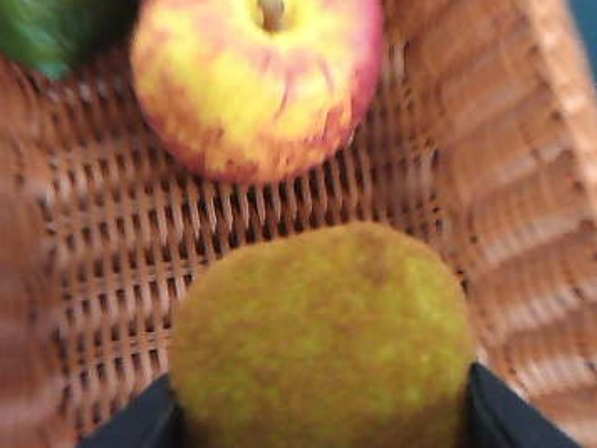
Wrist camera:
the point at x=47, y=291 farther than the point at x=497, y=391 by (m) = 0.124
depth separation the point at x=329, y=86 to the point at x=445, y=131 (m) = 0.057
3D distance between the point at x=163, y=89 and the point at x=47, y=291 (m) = 0.079
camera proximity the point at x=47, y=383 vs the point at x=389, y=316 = point at x=389, y=316
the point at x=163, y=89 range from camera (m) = 0.195
